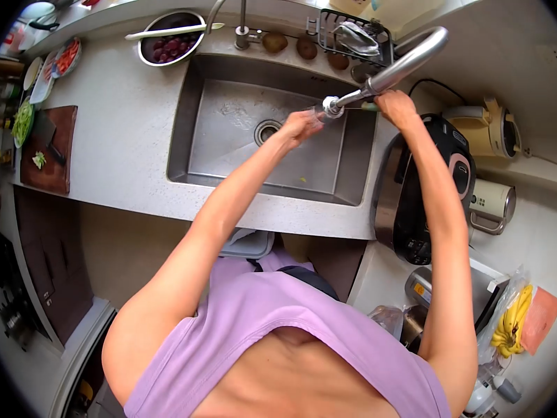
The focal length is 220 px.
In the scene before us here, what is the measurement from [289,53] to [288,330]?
63.7cm

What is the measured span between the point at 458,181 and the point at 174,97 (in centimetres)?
71.5

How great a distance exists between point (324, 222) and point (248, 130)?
0.407m

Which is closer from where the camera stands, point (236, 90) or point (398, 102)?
point (398, 102)

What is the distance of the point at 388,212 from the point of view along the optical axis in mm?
454

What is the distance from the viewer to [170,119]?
452 mm

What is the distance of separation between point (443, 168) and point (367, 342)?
11.48 inches

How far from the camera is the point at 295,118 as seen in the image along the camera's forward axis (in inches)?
17.79

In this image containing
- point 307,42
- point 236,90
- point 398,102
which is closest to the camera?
point 398,102

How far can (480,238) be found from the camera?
0.598 meters

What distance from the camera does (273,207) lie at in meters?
0.554

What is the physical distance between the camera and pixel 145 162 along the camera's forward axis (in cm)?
46.8

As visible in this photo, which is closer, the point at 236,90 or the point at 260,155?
the point at 260,155

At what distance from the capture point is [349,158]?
784 mm

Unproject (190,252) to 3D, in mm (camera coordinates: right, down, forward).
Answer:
(-112, 55, 251)

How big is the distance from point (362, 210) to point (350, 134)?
13.29 inches

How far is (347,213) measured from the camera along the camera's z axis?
592 mm

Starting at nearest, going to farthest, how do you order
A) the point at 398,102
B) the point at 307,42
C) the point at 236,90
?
the point at 398,102
the point at 307,42
the point at 236,90

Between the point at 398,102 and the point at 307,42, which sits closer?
the point at 398,102

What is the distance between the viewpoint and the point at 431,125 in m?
0.384

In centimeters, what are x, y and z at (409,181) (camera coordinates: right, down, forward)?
(28.7, -6.0, 40.4)

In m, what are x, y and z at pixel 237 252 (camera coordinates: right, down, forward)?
(-0.134, 0.144, 0.685)

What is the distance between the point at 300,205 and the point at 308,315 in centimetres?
34.5
